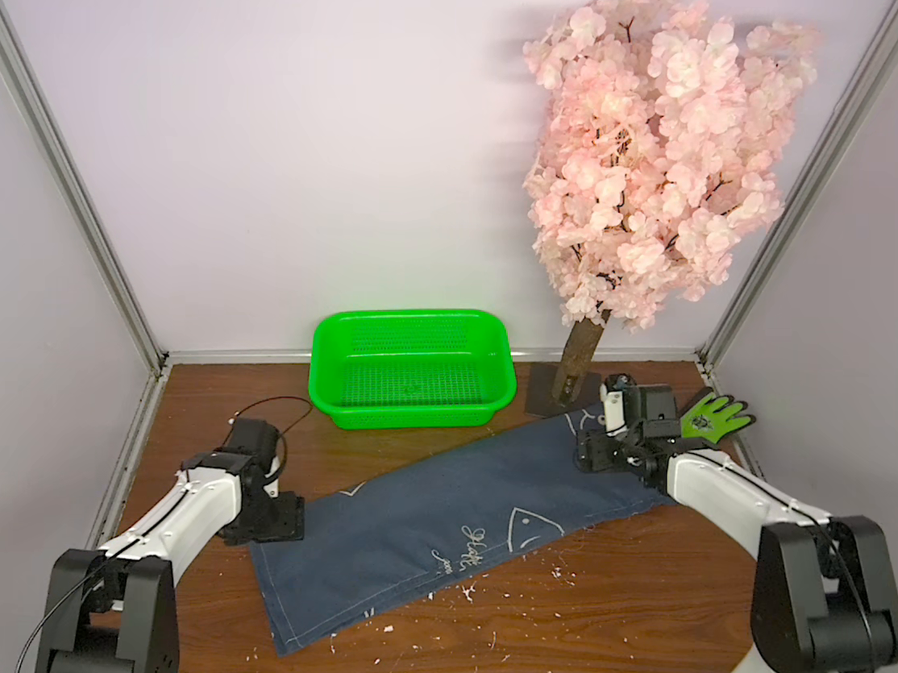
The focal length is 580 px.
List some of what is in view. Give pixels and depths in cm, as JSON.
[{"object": "pink artificial blossom tree", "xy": [664, 134], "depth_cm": 68.4}, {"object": "green plastic basket", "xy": [379, 368], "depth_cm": 121.1}]
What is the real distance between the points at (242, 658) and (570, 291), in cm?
73.8
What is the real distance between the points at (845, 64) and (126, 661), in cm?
115.6
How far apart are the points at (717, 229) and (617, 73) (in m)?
0.22
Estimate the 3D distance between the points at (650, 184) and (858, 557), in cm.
48.9
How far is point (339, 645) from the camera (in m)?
0.86
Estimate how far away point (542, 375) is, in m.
1.19
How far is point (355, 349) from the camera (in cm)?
121.8
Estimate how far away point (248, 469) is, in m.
0.68
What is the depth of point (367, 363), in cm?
120.8
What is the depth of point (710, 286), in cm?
76.9
